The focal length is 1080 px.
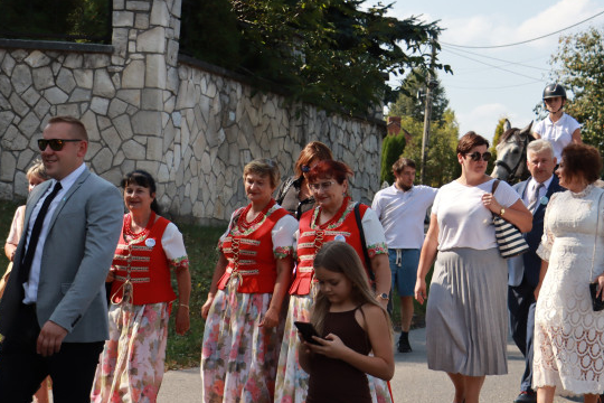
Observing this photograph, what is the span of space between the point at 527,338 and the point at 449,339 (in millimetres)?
1839

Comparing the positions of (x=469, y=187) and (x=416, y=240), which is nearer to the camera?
(x=469, y=187)

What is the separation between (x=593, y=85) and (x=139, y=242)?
2453 centimetres

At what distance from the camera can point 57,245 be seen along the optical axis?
500 centimetres

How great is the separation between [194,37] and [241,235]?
11.5 m

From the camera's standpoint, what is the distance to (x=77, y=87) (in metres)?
16.3

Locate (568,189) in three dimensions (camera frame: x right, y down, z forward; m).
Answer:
(1.92, -0.08, 8.06)

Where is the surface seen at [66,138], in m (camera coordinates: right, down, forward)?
(-1.13, -0.31, 5.14)

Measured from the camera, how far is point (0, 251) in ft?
44.1

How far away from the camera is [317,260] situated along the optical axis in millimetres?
4798

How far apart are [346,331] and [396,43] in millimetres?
19930

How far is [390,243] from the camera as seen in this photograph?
12.2 metres

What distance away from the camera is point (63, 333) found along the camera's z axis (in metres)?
4.77

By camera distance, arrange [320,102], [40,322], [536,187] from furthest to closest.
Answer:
[320,102], [536,187], [40,322]

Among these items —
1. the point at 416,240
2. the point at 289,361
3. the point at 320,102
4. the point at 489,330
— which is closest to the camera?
the point at 289,361

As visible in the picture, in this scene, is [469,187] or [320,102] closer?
[469,187]

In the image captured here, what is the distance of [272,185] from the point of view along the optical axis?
22.7 ft

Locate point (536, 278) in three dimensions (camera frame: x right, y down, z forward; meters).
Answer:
(2.08, 0.69, 9.88)

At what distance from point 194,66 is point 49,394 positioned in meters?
10.0

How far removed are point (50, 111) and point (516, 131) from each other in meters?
7.46

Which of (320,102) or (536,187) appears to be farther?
(320,102)

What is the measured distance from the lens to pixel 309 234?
6758mm

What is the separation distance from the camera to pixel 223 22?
18.1 m
